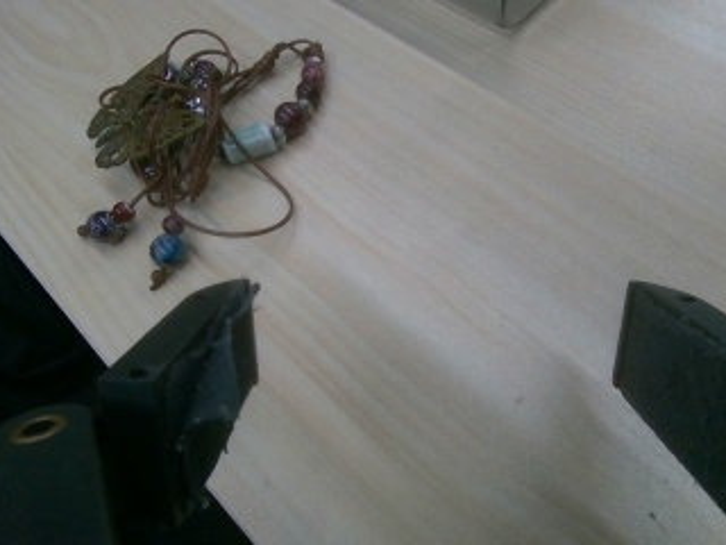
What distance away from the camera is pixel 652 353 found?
81 mm

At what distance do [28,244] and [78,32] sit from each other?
9.4 centimetres

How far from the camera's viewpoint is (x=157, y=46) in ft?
0.616

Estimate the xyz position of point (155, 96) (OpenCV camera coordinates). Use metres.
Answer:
(-0.067, -0.057, 0.163)

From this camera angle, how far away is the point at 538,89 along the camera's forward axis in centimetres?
15.3

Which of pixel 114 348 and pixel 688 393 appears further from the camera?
pixel 114 348

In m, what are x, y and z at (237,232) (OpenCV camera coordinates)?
(-0.037, -0.012, 0.149)

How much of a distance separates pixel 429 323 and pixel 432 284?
1.1 centimetres

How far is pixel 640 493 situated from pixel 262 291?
4.18 inches

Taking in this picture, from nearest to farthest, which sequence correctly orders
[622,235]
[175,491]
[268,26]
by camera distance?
1. [175,491]
2. [622,235]
3. [268,26]

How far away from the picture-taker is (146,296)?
0.478ft

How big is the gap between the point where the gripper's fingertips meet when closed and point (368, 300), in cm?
2.6

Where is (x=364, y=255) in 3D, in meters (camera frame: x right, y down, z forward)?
(0.001, -0.005, 0.140)

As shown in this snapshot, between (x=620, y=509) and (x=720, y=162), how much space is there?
0.325ft

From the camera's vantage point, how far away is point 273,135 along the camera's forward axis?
0.509 ft

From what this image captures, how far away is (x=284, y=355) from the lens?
5.20 inches

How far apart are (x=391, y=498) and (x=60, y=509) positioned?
0.080 metres

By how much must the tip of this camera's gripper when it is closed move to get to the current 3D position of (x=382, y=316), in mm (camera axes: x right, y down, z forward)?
(-10, 5, 20)

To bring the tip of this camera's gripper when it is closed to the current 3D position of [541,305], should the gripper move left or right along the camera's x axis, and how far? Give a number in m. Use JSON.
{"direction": "right", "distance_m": 0.032}

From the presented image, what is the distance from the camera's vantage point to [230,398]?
83mm

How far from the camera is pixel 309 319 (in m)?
0.135

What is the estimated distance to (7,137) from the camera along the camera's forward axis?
18.0 centimetres

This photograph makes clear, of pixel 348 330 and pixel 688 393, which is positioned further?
pixel 348 330

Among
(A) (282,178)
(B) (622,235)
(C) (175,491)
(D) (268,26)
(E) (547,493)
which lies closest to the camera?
(C) (175,491)

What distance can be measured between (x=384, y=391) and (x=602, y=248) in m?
0.070

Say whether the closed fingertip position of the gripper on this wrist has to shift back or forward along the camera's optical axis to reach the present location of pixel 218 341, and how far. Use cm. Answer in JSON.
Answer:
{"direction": "back", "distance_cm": 3.4}
